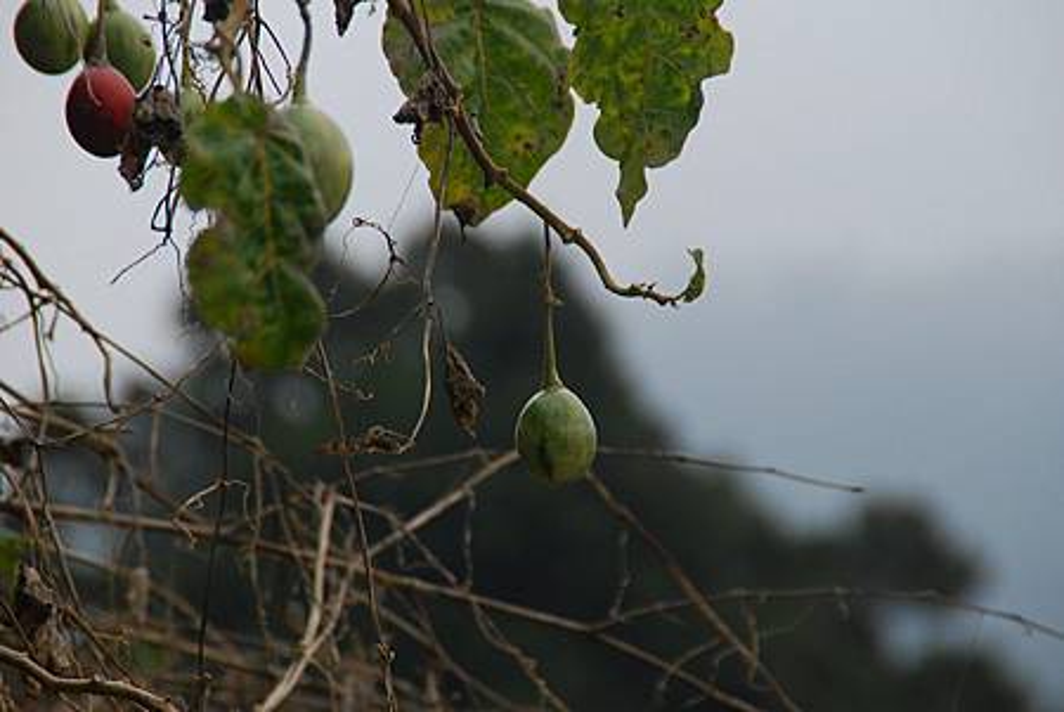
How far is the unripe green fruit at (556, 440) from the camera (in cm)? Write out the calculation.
Edges: (556, 386), (556, 483)
True size ≈ 5.7 cm
Size in the image = 483 - 386 = 97 px
Focal length ≈ 6580 px
Depth = focal length * true size / size in the image = 6580 * 5.7 / 97 = 386.7 cm
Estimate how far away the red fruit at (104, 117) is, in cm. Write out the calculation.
Edges: (100, 64), (100, 158)
True size ≈ 5.3 cm
Size in the image = 158 - 64 = 94 px
Depth = focal length * true size / size in the image = 6580 * 5.3 / 94 = 371.0 cm
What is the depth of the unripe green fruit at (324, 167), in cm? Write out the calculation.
Edges: (292, 103), (338, 216)
True size ≈ 6.5 cm
Size in the image = sqrt((338 - 292)^2 + (216 - 103)^2) = 122 px
Depth = focal length * true size / size in the image = 6580 * 6.5 / 122 = 350.6 cm
